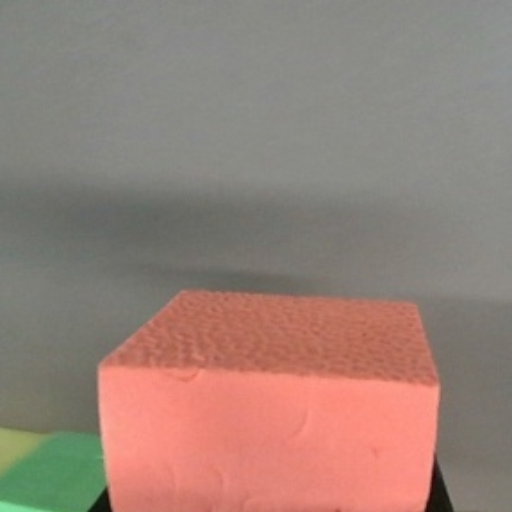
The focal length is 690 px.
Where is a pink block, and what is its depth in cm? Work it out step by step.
Position in the image: (270, 421)
Edge pixels: (107, 469), (430, 469)
Size in the image = 430 - 107 = 323 px
Physical size: about 5.4 cm
Distance = focal length * physical size / size in the image = 690 * 5.4 / 323 = 11.5 cm
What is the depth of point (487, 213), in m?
0.256
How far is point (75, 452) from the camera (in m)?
0.283
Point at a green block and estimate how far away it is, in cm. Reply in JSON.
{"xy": [56, 484], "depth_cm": 25.8}
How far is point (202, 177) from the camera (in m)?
0.272
